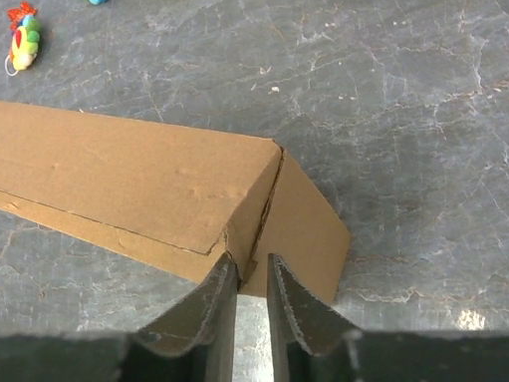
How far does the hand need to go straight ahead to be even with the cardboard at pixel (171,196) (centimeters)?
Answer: 2.1 cm.
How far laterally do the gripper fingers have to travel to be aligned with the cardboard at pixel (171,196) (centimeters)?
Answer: Left 3.1 cm.
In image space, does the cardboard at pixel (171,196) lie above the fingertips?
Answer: Yes.
